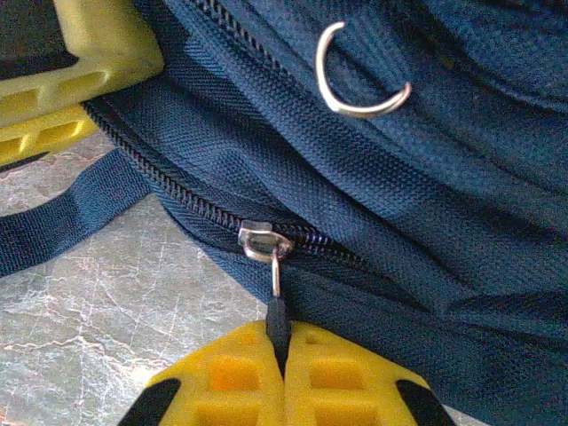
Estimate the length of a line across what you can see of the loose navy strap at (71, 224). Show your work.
Physical size ~ 2.1 cm
Endpoints: (55, 197), (80, 240)
Apparent size = sqrt((80 - 55)**2 + (240 - 197)**2) = 50 px
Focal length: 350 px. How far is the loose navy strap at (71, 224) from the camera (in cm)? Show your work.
Distance = focal length * physical size / apparent size = 350 * 2.1 / 50 = 14.7 cm
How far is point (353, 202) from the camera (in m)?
0.087
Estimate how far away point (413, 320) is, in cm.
9.7
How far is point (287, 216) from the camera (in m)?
0.101
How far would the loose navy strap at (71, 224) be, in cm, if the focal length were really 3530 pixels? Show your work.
Distance = focal length * physical size / apparent size = 3530 * 2.1 / 50 = 148.3 cm
